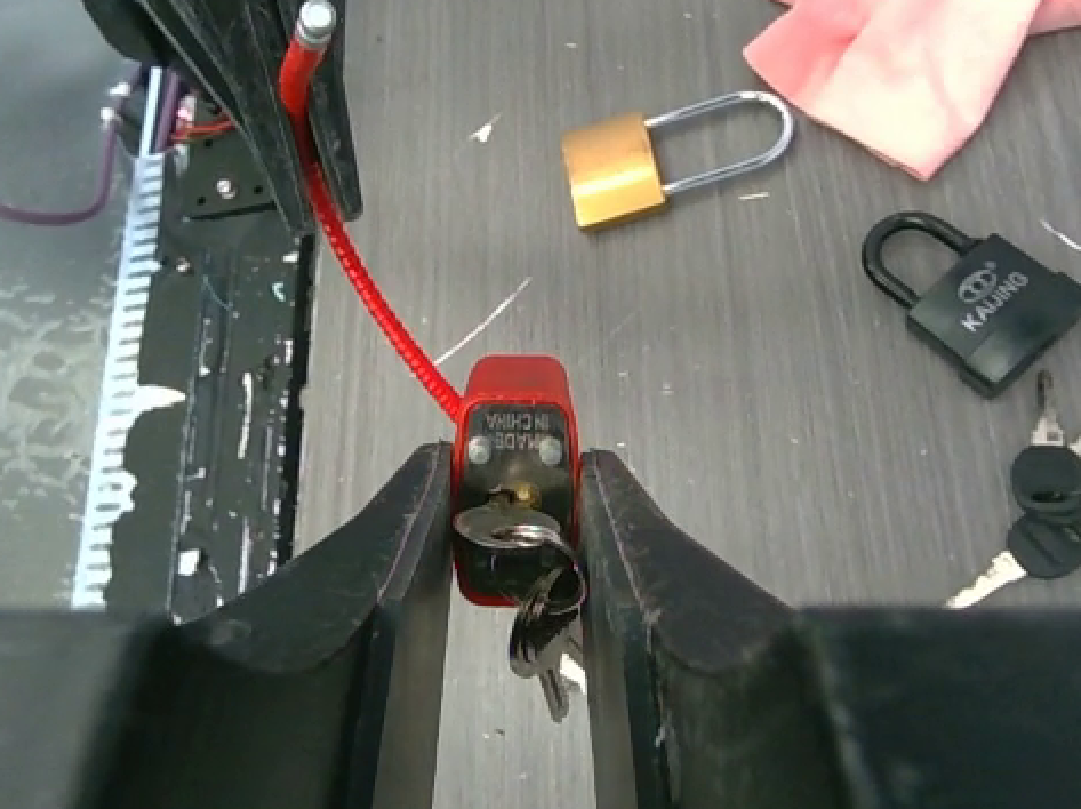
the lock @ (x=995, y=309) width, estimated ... 5 cm
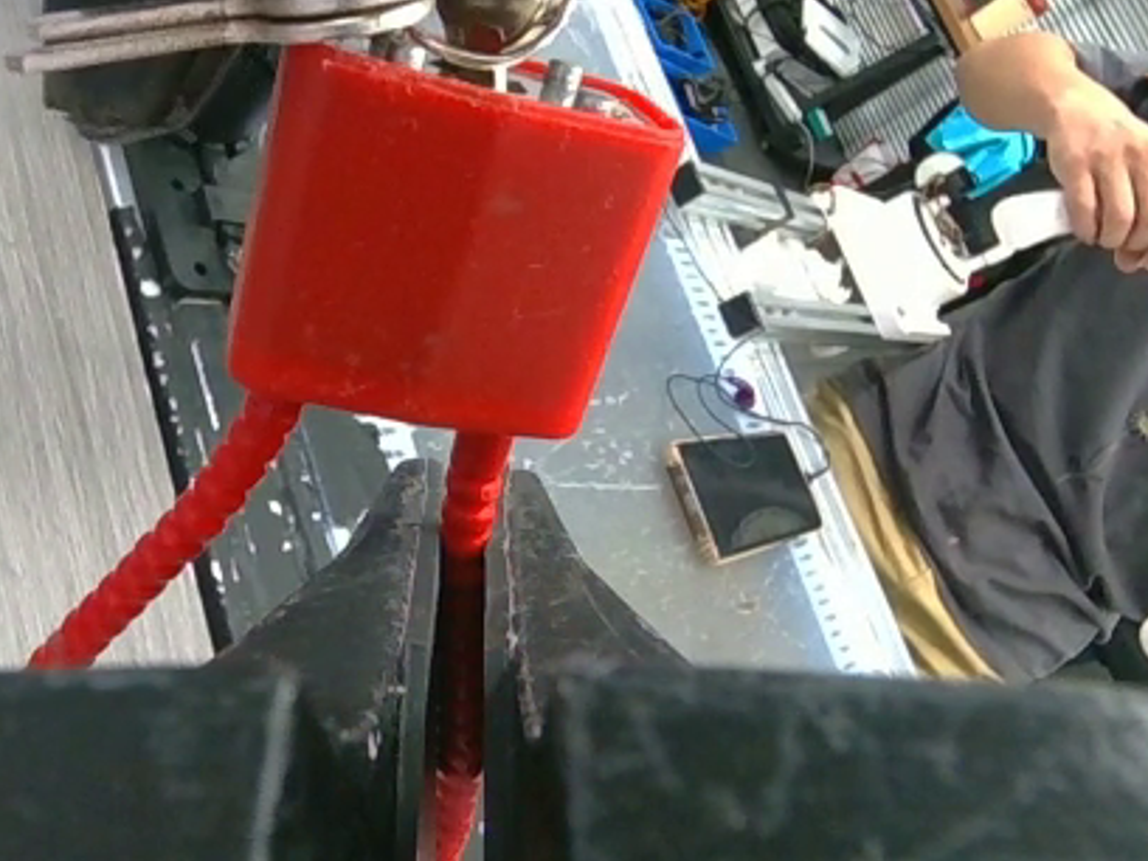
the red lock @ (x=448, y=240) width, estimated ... 3 cm
